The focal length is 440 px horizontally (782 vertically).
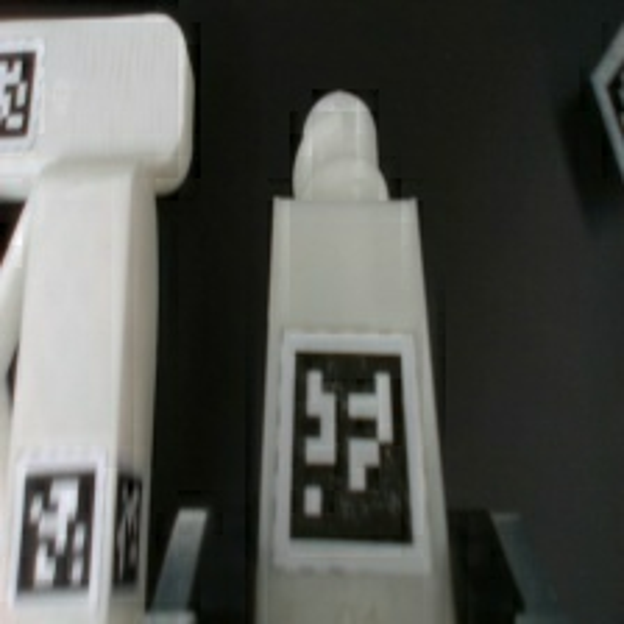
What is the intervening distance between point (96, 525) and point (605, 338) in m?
0.178

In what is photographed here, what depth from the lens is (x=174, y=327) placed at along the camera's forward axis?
6.51 inches

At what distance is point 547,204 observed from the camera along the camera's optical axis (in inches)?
6.91

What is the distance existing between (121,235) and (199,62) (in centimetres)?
6.4

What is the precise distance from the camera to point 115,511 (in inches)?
5.04

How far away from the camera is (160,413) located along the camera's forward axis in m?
0.160

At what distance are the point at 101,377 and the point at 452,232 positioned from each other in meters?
0.128

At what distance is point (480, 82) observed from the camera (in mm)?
184

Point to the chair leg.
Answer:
(346, 293)

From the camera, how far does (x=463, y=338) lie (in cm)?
16.6

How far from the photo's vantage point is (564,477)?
158 millimetres

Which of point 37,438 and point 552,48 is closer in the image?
point 37,438

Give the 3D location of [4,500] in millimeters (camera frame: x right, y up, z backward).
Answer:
(-96, -33, -135)

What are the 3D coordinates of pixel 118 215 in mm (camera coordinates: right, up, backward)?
(-62, 16, -139)

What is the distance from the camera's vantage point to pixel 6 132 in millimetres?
154

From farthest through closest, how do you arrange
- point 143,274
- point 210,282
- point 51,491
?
1. point 210,282
2. point 143,274
3. point 51,491

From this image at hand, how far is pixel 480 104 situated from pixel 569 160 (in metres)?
0.037

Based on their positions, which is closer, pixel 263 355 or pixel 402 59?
pixel 263 355
